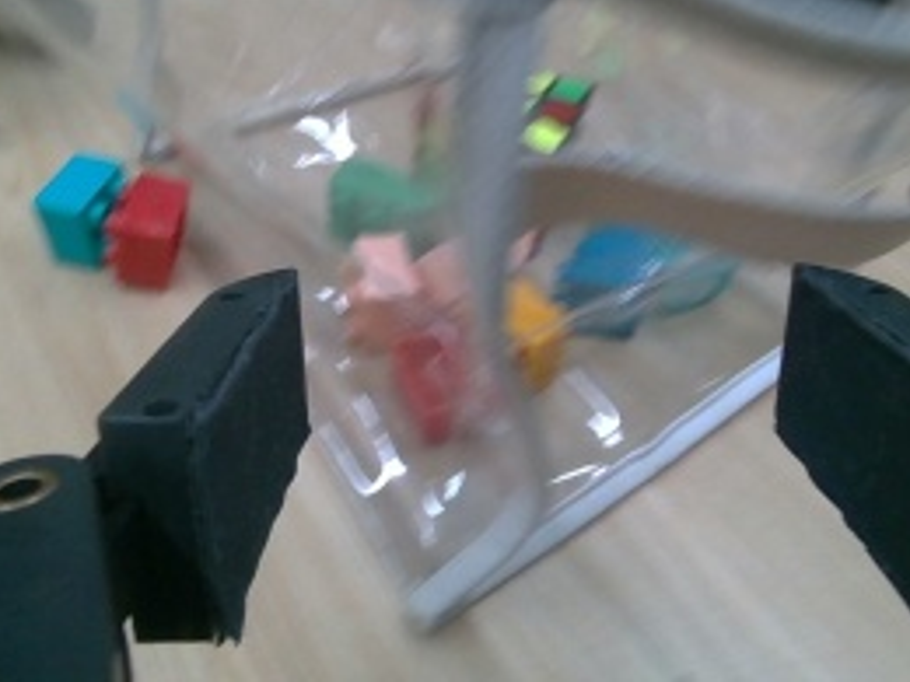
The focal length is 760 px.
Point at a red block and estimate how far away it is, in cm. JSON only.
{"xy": [148, 222], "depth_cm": 27.4}
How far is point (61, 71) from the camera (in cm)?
38.9
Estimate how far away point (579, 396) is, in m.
0.280
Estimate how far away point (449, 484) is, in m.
0.251
